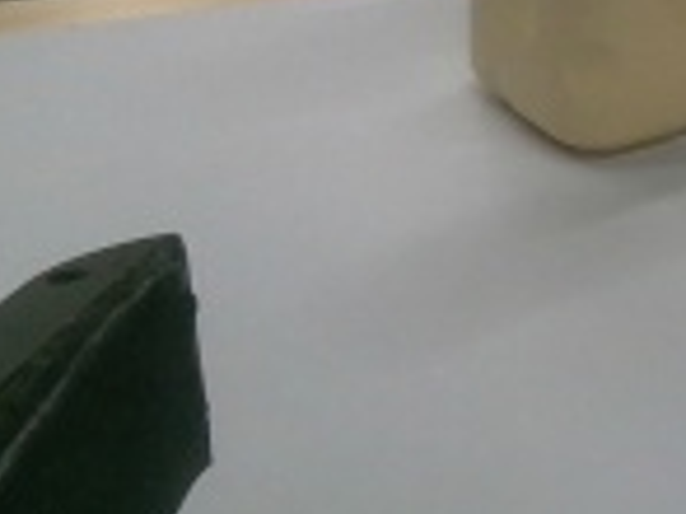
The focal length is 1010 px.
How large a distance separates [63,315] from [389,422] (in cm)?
16.2

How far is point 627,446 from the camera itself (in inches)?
8.74

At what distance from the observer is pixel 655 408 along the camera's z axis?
23.0cm

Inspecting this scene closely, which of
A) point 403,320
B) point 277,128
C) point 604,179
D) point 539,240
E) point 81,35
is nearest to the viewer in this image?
point 403,320

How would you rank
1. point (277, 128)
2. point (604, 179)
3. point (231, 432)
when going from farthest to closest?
1. point (277, 128)
2. point (604, 179)
3. point (231, 432)

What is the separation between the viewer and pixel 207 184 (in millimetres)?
323

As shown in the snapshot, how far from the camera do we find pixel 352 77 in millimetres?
383

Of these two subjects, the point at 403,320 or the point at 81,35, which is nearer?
the point at 403,320

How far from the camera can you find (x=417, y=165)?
0.33m

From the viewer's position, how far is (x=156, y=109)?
1.196 ft

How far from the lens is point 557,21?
0.993ft

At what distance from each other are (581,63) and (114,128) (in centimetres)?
15.5

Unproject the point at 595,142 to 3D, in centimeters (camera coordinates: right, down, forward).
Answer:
(8.1, -3.7, 31.9)

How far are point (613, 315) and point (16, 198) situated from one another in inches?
6.95

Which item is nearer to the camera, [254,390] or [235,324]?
[254,390]

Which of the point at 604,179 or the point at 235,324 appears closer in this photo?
the point at 235,324

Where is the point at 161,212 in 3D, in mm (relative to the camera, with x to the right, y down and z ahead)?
(-50, -13, 311)

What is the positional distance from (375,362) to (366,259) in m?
0.04

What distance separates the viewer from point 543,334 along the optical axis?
10.06 inches

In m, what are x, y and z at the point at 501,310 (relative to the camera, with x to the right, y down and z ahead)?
(0.042, 0.014, 0.265)

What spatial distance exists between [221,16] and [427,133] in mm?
129

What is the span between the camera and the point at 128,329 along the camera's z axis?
0.08 metres

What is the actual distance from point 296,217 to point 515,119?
93 mm
